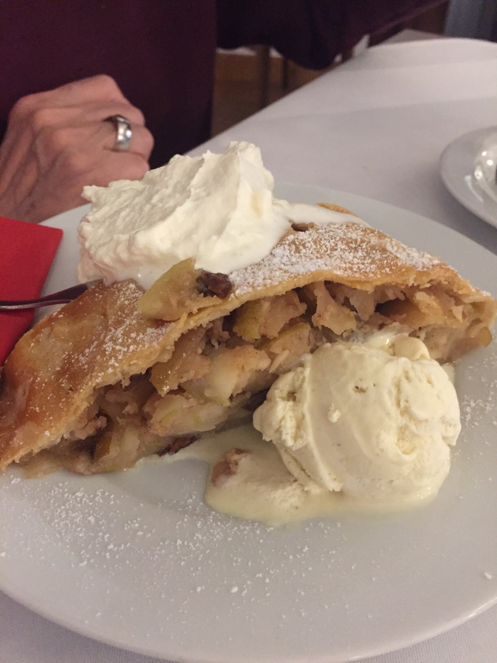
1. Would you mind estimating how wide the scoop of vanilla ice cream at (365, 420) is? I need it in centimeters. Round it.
approx. 6 centimeters
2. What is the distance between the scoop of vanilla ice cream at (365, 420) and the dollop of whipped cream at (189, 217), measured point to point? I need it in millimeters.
approx. 77 millimeters
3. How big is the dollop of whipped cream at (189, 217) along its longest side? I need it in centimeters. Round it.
approx. 8 centimeters
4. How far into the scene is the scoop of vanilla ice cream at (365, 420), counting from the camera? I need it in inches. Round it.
approx. 8 inches
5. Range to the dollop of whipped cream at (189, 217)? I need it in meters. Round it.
approx. 0.23 meters
